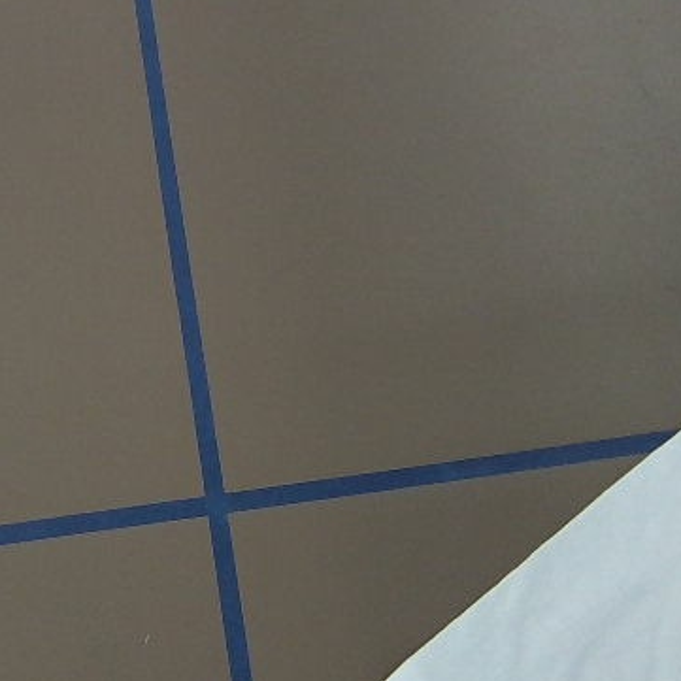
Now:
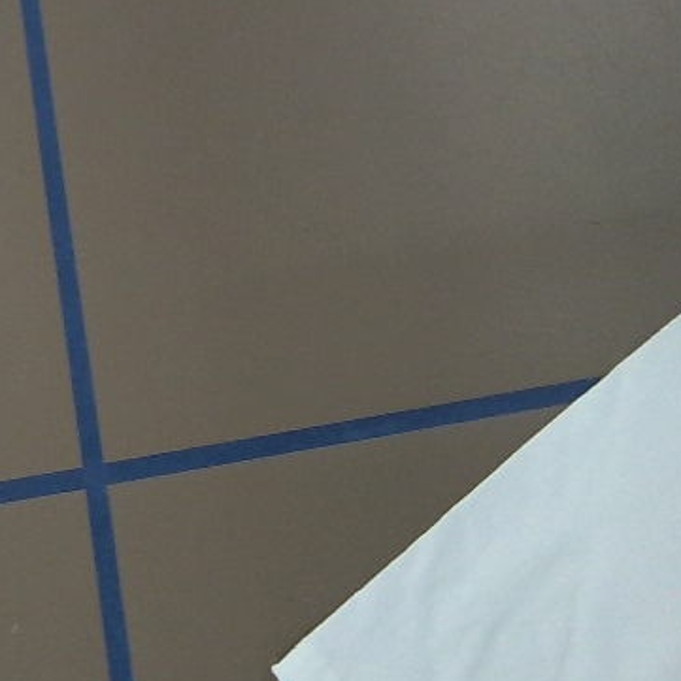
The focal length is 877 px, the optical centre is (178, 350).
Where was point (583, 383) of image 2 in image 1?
[659, 436]
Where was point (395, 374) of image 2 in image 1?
[488, 422]
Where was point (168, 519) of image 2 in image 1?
[282, 547]
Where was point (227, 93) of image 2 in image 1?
[334, 167]
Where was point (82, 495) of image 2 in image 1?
[205, 521]
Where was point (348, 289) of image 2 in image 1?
[444, 344]
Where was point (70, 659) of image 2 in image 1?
[194, 670]
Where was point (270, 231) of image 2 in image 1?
[373, 290]
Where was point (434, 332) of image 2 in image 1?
[524, 385]
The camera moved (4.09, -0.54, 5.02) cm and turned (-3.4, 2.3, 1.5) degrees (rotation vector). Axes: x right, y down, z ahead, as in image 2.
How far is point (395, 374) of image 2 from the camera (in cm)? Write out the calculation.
Match in image 1: (488, 422)
Lens distortion: small
Without the rotation = (488, 422) rotated by (3.4, -2.3, -1.5) degrees = (449, 362)
Disparity in x = 449 - 395 = 54 px
Pixels from centre = 449 - 178 = 271 px
Depth = (focal length * move right - pixels from centre * move ahead) / disparity = (877 * 4.09 - 271 * 5.02) / 54 = (3586.93 - 1360.42) / 54 = 2226.51 / 54 = 41.2 cm
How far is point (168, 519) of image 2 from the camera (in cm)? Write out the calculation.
Match in image 1: (282, 547)
Lens distortion: small
Without the rotation = (282, 547) rotated by (3.4, -2.3, -1.5) degrees = (250, 490)
Disparity in x = 250 - 168 = 82 px
Pixels from centre = 250 - 178 = 72 px
Depth = (focal length * move right - pixels from centre * move ahead) / disparity = (877 * 4.09 - 72 * 5.02) / 82 = (3586.93 - 361.44) / 82 = 3225.49 / 82 = 39.3 cm
